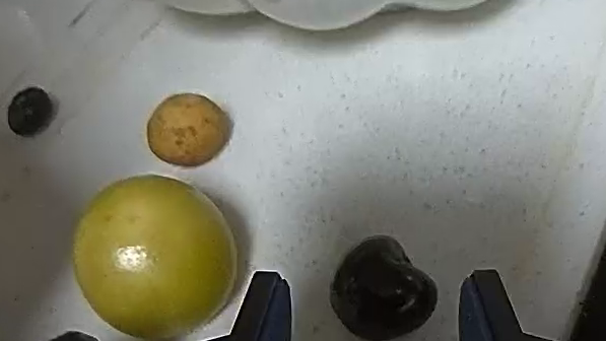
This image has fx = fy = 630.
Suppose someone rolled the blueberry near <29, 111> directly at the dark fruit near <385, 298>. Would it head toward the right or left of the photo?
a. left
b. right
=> b
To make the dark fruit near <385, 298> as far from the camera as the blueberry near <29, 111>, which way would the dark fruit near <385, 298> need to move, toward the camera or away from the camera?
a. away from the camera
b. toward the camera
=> a
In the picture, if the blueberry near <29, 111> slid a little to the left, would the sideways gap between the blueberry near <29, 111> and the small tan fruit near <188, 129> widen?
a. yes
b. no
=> a
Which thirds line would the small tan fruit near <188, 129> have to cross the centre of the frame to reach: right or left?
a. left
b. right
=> b
